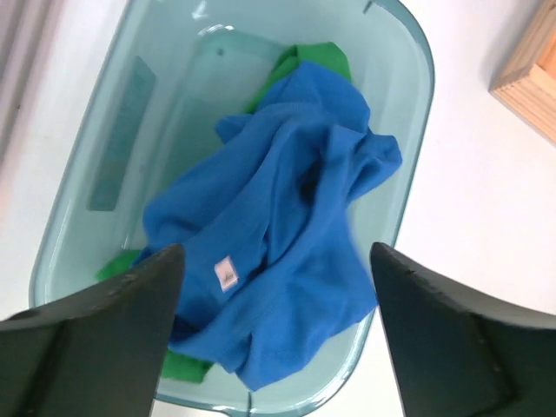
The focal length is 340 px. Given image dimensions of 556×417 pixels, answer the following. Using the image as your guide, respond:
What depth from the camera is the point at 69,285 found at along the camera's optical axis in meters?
0.247

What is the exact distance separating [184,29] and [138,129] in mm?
100

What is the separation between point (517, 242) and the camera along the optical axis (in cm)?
39.8

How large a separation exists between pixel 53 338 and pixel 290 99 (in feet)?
0.831

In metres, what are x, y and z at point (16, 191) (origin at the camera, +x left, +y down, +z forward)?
(0.242, -0.018, 0.307)

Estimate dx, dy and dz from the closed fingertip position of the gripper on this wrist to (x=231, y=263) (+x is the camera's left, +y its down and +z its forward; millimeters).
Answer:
(30, 16, 72)

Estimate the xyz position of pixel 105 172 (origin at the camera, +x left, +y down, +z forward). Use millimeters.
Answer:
(138, -30, 265)

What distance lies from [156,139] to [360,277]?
0.220 metres

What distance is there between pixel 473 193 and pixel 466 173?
0.024 metres

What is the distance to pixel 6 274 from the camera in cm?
30.3

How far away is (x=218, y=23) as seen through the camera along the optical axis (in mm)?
318

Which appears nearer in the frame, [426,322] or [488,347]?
[488,347]

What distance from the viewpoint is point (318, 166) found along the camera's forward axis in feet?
0.805

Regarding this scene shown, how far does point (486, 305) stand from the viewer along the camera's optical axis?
0.263ft

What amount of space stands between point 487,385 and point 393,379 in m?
0.344

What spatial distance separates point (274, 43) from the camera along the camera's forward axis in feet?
1.104

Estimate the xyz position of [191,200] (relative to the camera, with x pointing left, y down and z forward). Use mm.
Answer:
(61, -8, 233)

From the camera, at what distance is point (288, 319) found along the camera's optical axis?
0.234 m

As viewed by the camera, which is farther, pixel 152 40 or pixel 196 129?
pixel 196 129

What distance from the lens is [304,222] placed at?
0.762 ft

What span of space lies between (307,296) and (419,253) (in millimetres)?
192

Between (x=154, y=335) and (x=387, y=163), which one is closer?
(x=154, y=335)

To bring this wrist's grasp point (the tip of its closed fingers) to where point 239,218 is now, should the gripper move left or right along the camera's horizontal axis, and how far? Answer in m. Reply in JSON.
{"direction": "left", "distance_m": 0.025}

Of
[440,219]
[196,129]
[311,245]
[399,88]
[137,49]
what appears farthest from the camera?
[440,219]

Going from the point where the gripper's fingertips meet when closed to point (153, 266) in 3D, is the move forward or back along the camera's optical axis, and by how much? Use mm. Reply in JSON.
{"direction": "back", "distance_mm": 35}

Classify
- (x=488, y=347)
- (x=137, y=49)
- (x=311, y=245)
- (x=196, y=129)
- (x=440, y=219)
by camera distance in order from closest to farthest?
(x=488, y=347)
(x=311, y=245)
(x=137, y=49)
(x=196, y=129)
(x=440, y=219)

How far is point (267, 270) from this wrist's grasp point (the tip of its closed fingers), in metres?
0.079
